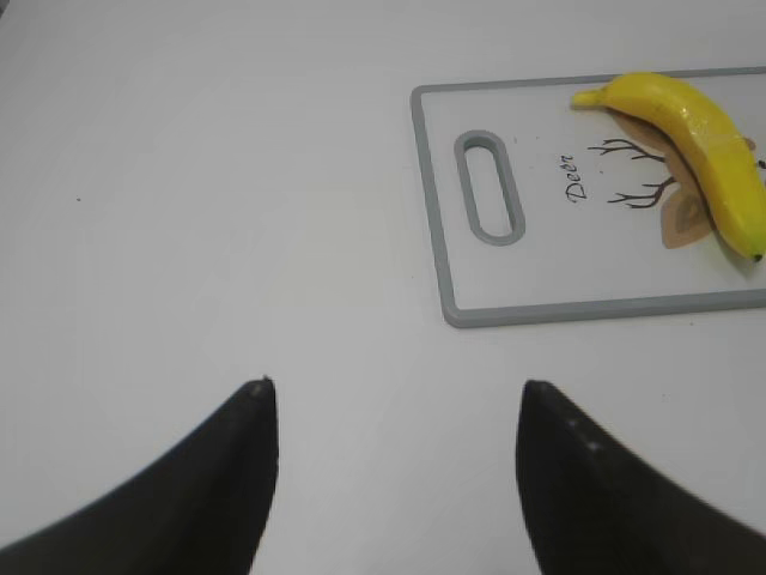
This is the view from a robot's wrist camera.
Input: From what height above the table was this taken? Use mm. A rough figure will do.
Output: 341
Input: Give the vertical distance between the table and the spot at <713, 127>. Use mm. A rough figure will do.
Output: 39
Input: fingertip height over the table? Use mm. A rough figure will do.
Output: 222
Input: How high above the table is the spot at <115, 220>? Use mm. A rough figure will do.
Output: 0
